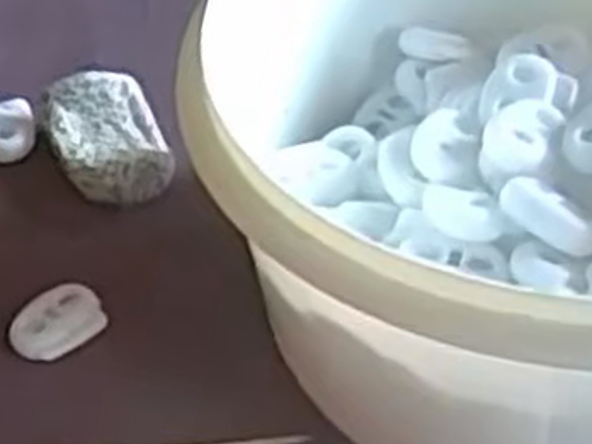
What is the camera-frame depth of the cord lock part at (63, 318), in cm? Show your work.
Edges: (10, 350), (100, 299)
Real size parallel to the image plane ≈ 2.4 cm
Size in the image = √((100 − 10)² + (350 − 299)²) = 103 px
Focal length ≈ 1200 px
Depth = focal length × real size ÷ size in the image = 1200 × 2.4 ÷ 103 = 28.0 cm
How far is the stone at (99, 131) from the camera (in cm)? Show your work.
Edges: (75, 73), (137, 206)
Real size parallel to the image plane ≈ 3.9 cm
Size in the image = √((137 − 75)² + (206 − 73)²) = 147 px
Depth = focal length × real size ÷ size in the image = 1200 × 3.9 ÷ 147 = 31.8 cm
